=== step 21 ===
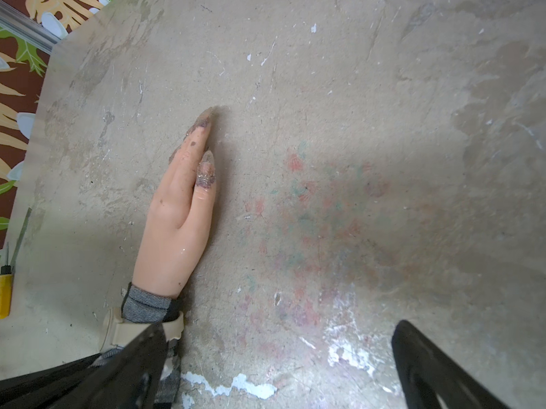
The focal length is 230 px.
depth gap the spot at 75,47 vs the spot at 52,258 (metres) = 0.115
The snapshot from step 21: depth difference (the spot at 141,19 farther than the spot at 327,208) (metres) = 0.203
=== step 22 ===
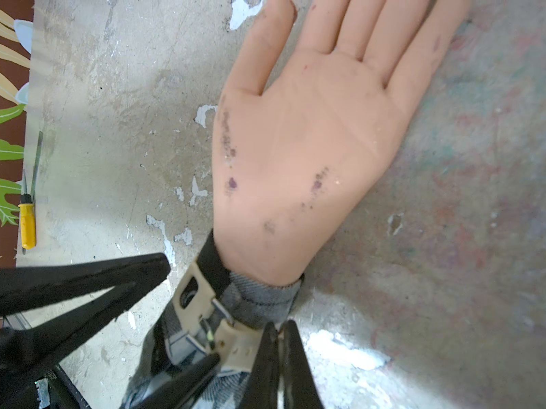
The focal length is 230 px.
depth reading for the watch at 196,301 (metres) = 0.100
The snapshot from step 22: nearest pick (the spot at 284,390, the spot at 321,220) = spot at 284,390
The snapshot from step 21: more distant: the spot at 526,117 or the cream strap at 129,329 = cream strap at 129,329
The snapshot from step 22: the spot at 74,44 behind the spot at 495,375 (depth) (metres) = 0.254
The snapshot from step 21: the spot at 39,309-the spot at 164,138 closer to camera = spot at 164,138
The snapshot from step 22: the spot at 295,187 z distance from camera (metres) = 0.092
